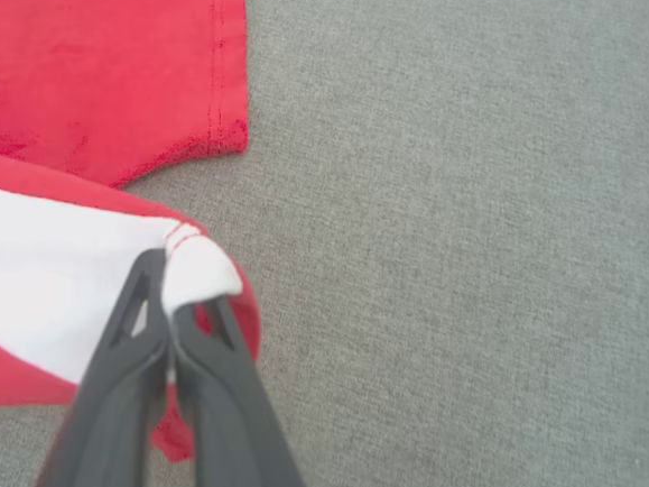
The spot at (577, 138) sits 30.1 cm from the camera.
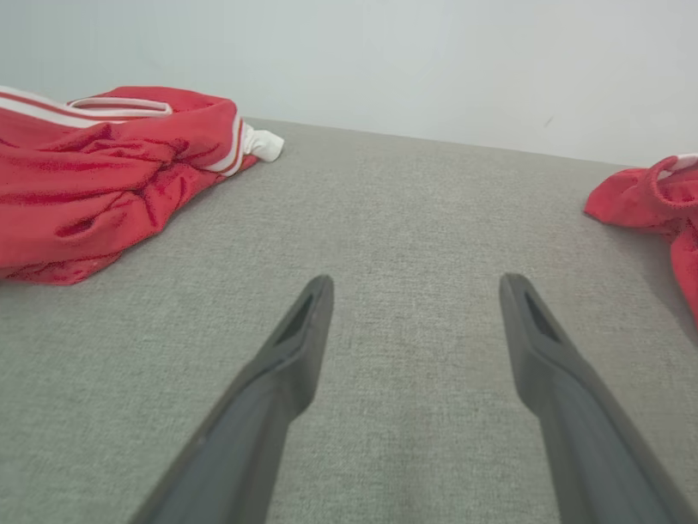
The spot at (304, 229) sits 28.0 cm from the camera.
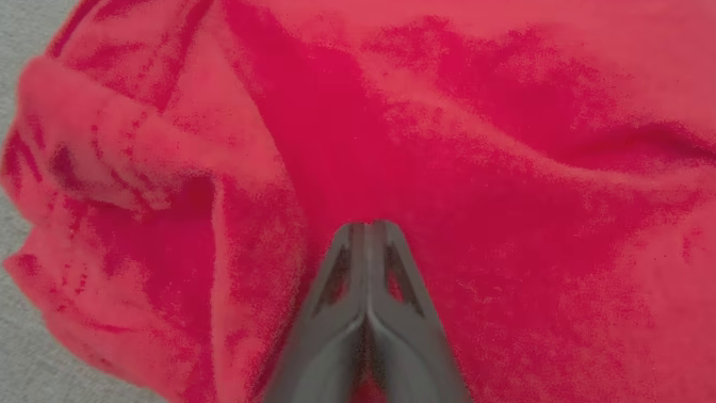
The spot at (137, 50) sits 12.6 cm from the camera.
